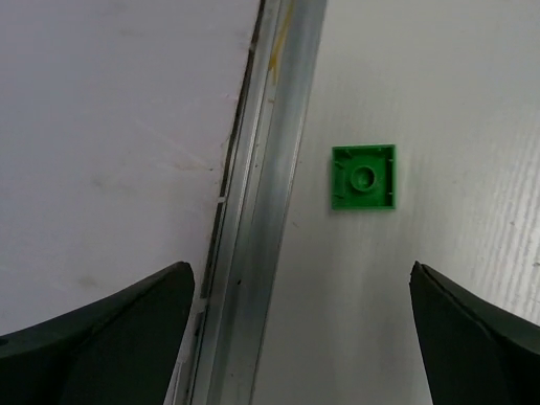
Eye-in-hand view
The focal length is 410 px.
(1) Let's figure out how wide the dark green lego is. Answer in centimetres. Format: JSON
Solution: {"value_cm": 3.1}
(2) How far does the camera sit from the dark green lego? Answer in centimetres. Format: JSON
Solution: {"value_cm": 20.7}
